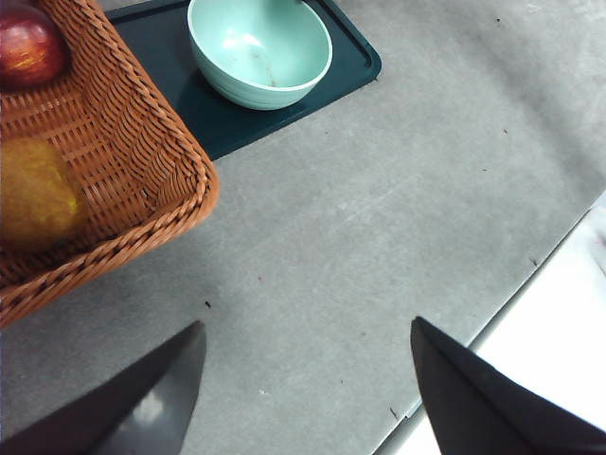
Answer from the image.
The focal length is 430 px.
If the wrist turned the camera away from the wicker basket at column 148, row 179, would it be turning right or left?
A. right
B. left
A. right
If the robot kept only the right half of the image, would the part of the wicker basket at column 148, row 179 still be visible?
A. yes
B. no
B. no
